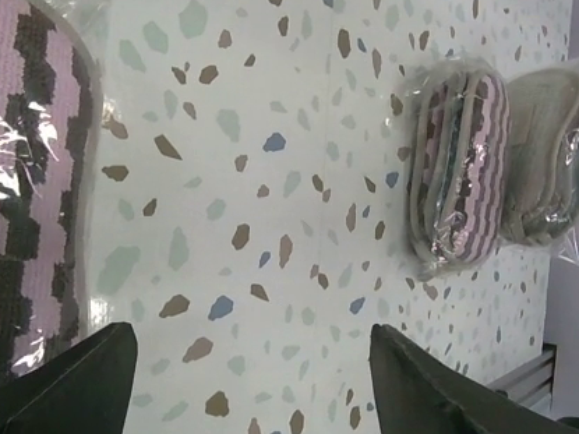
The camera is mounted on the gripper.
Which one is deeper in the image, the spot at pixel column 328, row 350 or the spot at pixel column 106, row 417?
The spot at pixel column 328, row 350
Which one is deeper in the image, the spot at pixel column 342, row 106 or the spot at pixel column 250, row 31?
The spot at pixel column 342, row 106
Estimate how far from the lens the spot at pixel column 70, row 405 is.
Approx. 100 millimeters
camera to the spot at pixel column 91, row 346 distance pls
Approx. 119 millimeters
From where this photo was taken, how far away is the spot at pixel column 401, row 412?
Approx. 112 millimeters
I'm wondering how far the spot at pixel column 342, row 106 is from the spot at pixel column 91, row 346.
Approx. 289 millimeters
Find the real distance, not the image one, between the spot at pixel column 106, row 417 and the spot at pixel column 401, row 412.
Approx. 66 millimeters
